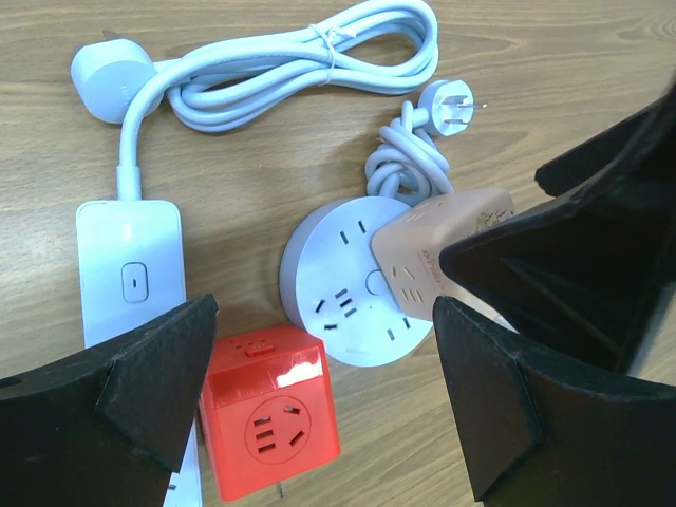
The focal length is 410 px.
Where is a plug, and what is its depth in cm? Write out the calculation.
Position in the image: (109, 69)
Opposite edges: (85, 106), (132, 41)
Span in the image = √((132 - 85)² + (106 - 41)²) = 80 px
Actual span ≈ 3.5 cm
Depth = focal length × actual span / span in the image = 410 × 3.5 / 80 = 17.9 cm
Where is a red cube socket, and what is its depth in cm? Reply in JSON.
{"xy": [266, 404], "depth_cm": 18.3}
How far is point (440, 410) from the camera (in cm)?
30.1
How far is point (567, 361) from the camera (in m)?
0.086
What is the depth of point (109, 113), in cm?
19.2
